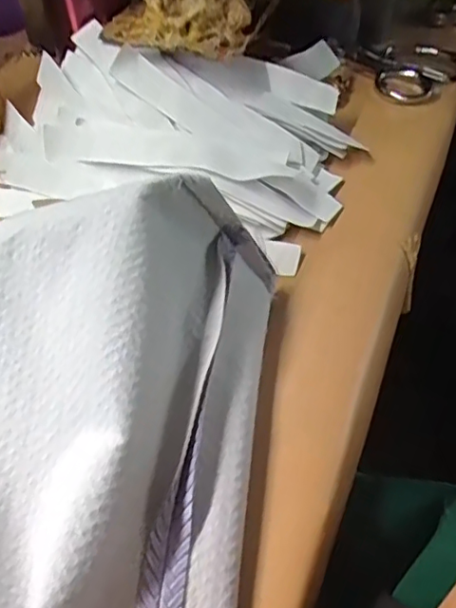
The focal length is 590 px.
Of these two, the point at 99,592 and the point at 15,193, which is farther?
the point at 15,193

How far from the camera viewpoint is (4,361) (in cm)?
28.1

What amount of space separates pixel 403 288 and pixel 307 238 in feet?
0.247

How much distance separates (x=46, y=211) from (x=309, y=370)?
179 mm

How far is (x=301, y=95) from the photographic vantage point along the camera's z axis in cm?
47.8

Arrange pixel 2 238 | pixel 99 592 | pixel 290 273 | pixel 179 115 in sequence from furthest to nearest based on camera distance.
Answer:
pixel 179 115 → pixel 290 273 → pixel 2 238 → pixel 99 592

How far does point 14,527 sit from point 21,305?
106 mm

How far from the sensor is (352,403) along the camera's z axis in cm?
36.1

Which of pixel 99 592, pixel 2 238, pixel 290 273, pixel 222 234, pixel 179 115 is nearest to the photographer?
pixel 99 592

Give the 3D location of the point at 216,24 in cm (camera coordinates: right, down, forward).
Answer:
(-0.9, -20.4, 46.2)

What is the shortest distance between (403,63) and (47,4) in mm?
309

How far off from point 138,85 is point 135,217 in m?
0.206

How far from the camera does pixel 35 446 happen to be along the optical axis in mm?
265

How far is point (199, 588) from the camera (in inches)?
9.76

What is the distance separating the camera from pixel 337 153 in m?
0.466

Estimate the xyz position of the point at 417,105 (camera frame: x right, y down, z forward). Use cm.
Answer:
(16.0, -16.5, 52.5)

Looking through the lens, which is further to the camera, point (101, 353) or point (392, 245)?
point (392, 245)

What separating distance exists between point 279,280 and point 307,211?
6.3 centimetres

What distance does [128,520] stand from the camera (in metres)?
0.244

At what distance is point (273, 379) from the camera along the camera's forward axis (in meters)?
0.347

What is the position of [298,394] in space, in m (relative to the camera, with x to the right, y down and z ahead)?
(0.043, 0.055, 0.352)

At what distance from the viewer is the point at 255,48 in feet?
1.576

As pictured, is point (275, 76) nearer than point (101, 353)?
No
